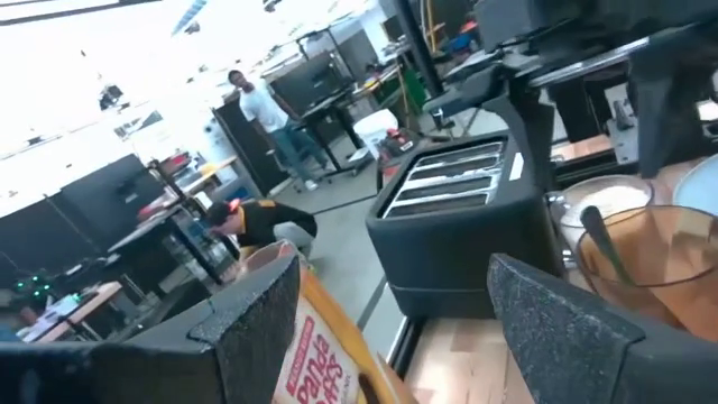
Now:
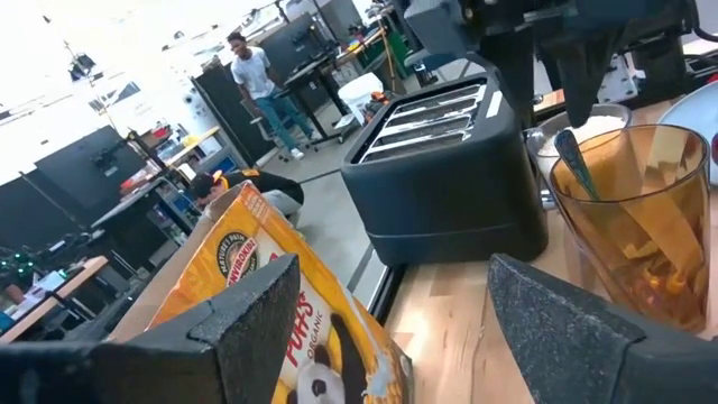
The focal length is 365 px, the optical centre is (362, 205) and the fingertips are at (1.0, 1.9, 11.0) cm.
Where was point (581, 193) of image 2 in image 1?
[607, 268]
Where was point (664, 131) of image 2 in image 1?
[688, 215]
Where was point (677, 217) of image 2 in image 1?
[706, 303]
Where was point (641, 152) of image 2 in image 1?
[665, 227]
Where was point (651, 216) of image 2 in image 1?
[680, 301]
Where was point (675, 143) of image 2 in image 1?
[700, 225]
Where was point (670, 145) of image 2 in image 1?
[694, 226]
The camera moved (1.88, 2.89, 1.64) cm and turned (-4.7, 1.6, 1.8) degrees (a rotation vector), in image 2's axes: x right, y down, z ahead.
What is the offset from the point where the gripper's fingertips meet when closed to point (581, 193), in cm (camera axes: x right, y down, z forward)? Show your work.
In image 1: (607, 268)
Lens distortion: small
Without the rotation = (607, 268) rotated by (4.7, -1.6, -1.8) degrees = (592, 229)
Shift in y = 229 − 193 = 36 px
Pixels from centre = 229 − 205 = 24 px
Depth = (focal length × move down − pixels from centre × move ahead) ÷ shift = (365 × 2.89 − 24 × 1.64) ÷ 36 = (1054.85 − 39.36) ÷ 36 = 1015.49 ÷ 36 = 28.2 cm
Right of the camera ≈ 17.2 cm
Down from the camera ≈ -0.9 cm
From the fingertips = (right, down, depth) − fingertips = (17.2, -0.9, 28.2) − (1.0, 1.9, 11.0) = (16.2, -2.8, 17.2) cm
Between the fingers? no
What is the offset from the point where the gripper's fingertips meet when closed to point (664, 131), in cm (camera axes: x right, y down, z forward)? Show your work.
In image 1: (688, 215)
Lens distortion: small
Without the rotation = (688, 215) rotated by (4.7, -1.6, -1.8) degrees = (670, 175)
Shift in y = 175 − 131 = 44 px
Pixels from centre = 175 − 205 = -30 px
Depth = (focal length × move down − pixels from centre × move ahead) ÷ shift = (365 × 2.89 − (-30) × 1.64) ÷ 44 = (1054.85 − (-49.2)) ÷ 44 = 1104.05 ÷ 44 = 25.1 cm
Right of the camera ≈ 21.2 cm
Down from the camera ≈ -5.1 cm
From the fingertips = (right, down, depth) − fingertips = (21.2, -5.1, 25.1) − (1.0, 1.9, 11.0) = (20.2, -7.0, 14.1) cm
Between the fingers? no
